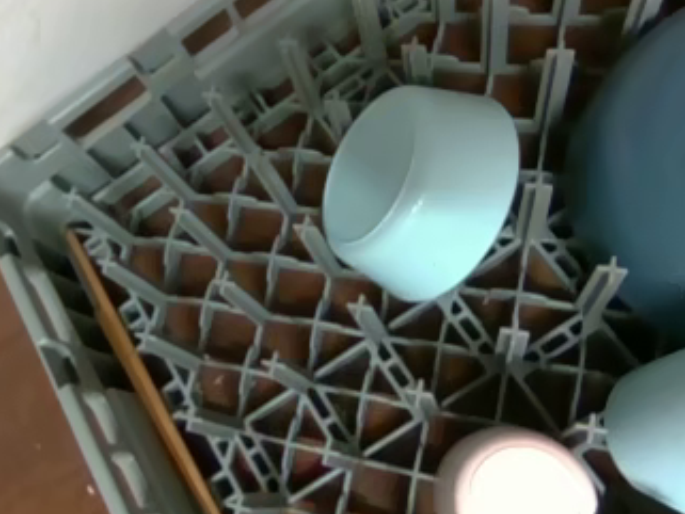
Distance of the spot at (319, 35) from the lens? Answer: 48.7 cm
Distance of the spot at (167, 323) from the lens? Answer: 46.0 cm
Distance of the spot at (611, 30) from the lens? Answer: 46.3 cm
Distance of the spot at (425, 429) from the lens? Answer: 40.3 cm
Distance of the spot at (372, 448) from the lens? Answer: 40.6 cm
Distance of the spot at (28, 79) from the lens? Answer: 48.5 cm
